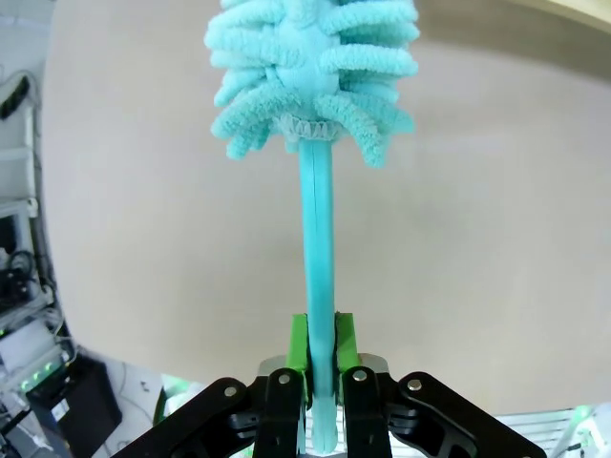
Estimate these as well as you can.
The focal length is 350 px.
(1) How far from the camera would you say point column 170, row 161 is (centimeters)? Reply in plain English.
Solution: Looking through the camera, point column 170, row 161 is about 34.3 centimeters away.
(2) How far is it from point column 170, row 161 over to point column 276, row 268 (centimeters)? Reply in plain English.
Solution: From point column 170, row 161 to point column 276, row 268 it is 16.0 centimeters.
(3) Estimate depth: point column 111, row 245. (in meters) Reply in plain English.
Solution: Point column 111, row 245 has a depth from the camera of 0.384 meters.
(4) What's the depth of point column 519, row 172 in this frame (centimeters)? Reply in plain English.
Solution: In this image, the depth of point column 519, row 172 is roughly 28.8 centimeters.
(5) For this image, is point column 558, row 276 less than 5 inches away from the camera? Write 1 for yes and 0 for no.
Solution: 0
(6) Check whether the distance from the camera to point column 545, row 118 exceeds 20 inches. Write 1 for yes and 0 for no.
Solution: 0
